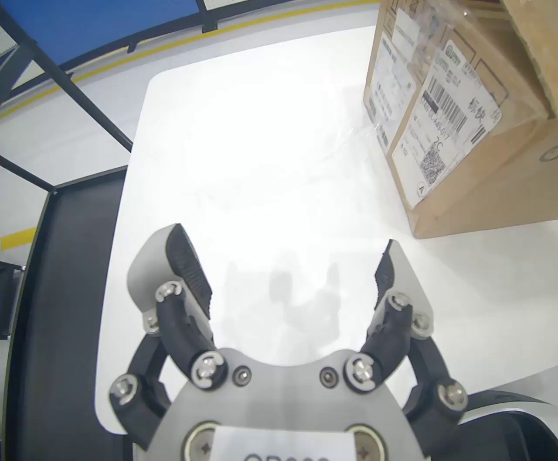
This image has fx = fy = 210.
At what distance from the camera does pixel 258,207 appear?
Roughly 27.4 centimetres.
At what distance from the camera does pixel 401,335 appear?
Roughly 6.9 centimetres.
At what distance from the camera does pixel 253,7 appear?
Roughly 164.5 centimetres.
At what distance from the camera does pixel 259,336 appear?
Roughly 21.7 centimetres.
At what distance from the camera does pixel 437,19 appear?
Roughly 13.5 centimetres.
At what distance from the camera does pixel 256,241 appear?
Roughly 25.7 centimetres.
